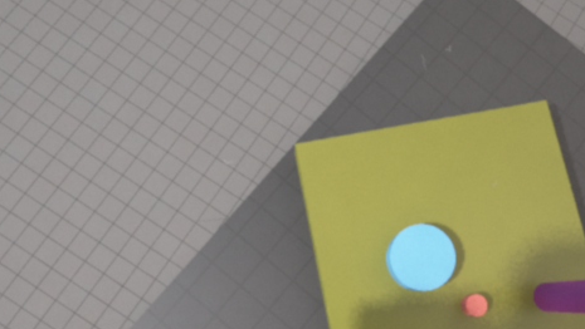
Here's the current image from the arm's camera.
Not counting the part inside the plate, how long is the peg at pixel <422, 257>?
1.0 cm.

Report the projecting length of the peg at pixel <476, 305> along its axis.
0.8 cm.

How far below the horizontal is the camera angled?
75°.

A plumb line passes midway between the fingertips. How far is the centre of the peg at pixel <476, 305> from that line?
6.8 cm.

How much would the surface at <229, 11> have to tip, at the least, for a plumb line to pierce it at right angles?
0°.

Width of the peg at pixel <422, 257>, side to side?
2.7 cm.

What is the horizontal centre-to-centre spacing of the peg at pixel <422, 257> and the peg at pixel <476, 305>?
2.9 cm.

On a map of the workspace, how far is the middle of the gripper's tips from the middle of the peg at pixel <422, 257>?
6.1 cm.

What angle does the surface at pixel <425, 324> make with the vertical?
90°.

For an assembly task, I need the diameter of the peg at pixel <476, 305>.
0.9 cm.

